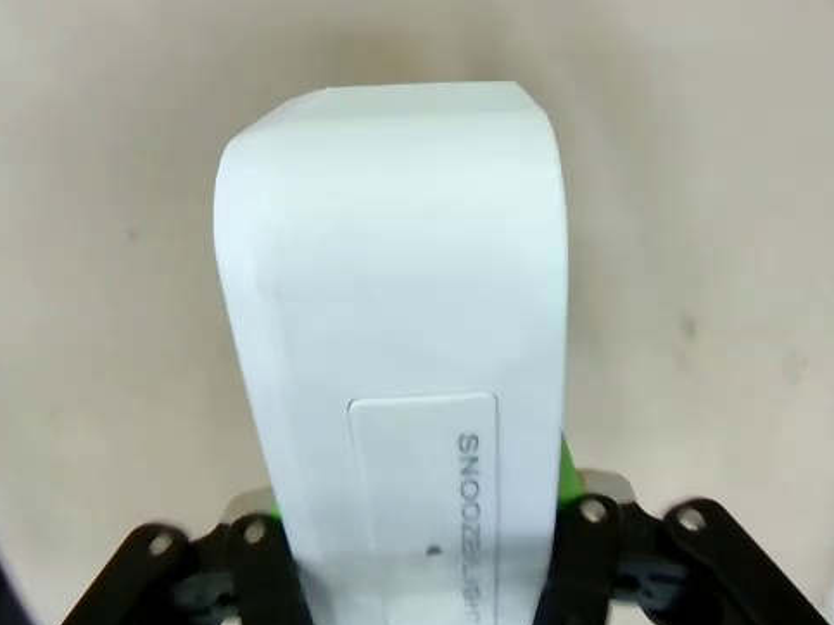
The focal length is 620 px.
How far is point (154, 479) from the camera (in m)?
0.24
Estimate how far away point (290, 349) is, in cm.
8.4
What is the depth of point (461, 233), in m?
0.08
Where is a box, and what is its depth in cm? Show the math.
Pixel: (391, 353)
Edges: (245, 380), (564, 365)
Size in pixels = √((564 - 245)² + (380 - 365)²) = 319 px
Physical size ≈ 4.5 cm
Depth = focal length × physical size / size in pixels = 620 × 4.5 / 319 = 8.7 cm
